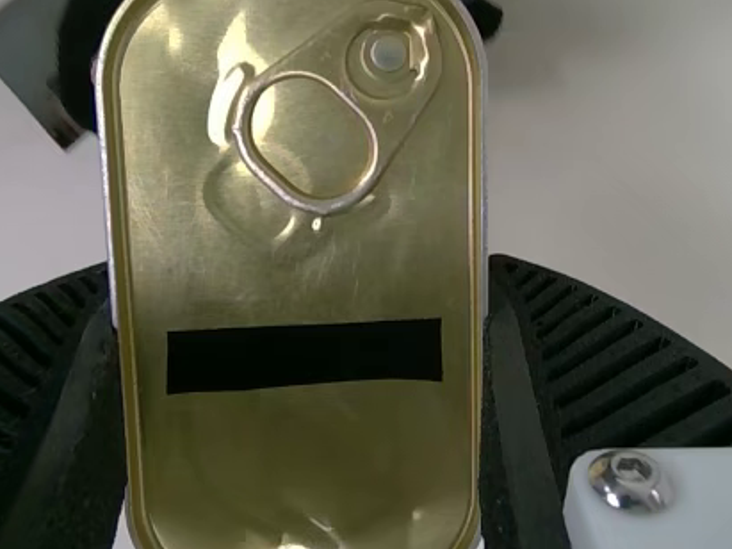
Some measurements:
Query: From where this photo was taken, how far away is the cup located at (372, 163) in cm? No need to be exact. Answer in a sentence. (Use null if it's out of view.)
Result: null
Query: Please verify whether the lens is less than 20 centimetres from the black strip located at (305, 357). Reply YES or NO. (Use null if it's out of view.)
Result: YES
